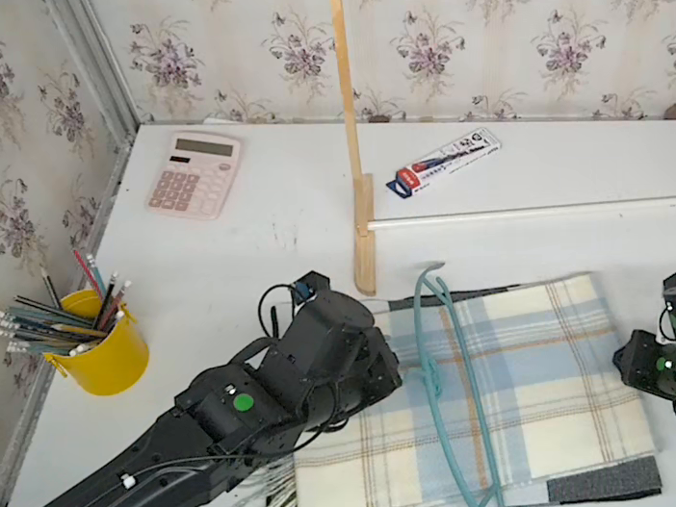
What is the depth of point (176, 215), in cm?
109.8
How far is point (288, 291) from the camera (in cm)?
70.7
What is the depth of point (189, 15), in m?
1.113
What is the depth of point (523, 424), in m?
0.866
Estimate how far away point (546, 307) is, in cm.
96.7
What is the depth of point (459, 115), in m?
1.266
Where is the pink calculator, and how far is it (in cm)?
(194, 176), 113.1 cm
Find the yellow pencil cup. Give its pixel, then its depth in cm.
(116, 366), 86.8 cm
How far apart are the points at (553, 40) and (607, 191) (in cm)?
26.6
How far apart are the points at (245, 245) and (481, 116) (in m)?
0.473
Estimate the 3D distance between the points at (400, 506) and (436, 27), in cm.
71.3
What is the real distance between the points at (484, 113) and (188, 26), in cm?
51.7
